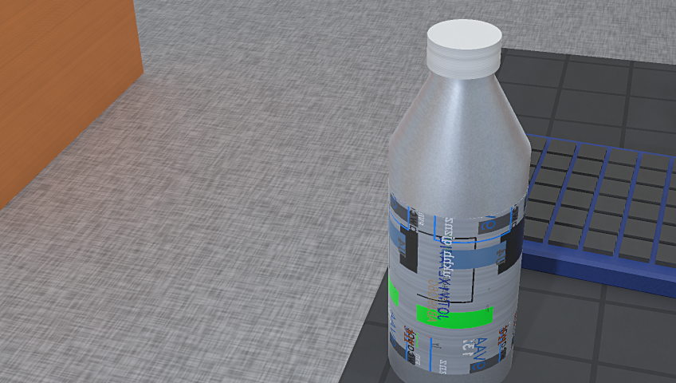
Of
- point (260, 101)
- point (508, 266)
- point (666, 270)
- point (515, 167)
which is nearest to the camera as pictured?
point (515, 167)

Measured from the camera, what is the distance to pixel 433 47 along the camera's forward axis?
39.6cm

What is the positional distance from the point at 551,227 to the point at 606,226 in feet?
0.10

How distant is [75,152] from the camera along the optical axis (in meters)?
2.27

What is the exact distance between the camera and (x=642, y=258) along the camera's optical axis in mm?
529

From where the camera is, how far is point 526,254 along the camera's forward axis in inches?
21.37

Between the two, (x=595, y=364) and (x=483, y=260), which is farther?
(x=595, y=364)

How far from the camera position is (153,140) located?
7.572 feet

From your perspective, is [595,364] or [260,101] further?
[260,101]

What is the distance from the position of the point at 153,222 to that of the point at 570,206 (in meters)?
1.54

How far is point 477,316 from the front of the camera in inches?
17.41

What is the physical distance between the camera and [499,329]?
45.4 cm

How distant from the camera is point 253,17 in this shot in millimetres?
2903

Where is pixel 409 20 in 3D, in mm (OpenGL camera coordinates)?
(206, 494, -2857)

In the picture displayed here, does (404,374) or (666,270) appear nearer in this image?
(404,374)

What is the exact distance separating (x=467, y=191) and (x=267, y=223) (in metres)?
1.61

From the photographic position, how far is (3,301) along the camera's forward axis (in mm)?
1818

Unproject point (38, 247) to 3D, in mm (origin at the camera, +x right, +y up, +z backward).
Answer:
(-592, -111, -1957)

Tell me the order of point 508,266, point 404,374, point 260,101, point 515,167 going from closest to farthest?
point 515,167, point 508,266, point 404,374, point 260,101

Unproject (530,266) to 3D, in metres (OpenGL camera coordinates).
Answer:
(0.106, -0.041, -0.546)

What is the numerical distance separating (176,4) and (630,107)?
2459mm

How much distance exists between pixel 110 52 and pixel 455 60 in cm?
213.6

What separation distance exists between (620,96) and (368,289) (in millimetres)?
1138
